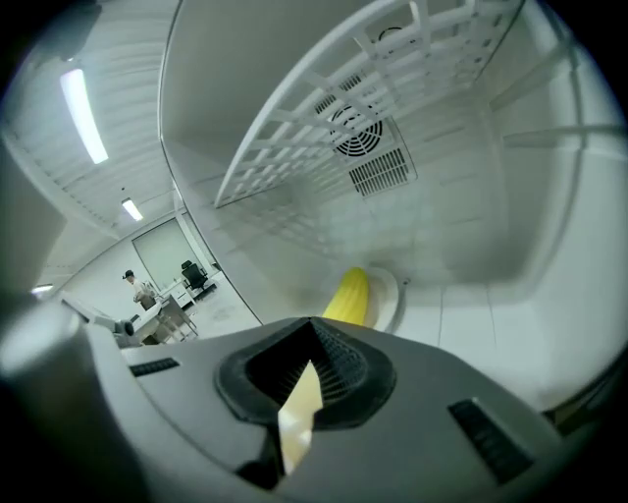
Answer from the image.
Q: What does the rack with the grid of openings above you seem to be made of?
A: White plastic or coated metal
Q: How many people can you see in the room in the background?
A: One
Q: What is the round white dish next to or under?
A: The yellow corn-like object
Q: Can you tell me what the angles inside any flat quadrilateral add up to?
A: They add up to 360 degrees.
Q: What's the camera's distance to the corn at 349,296?
A: 7.7 inches
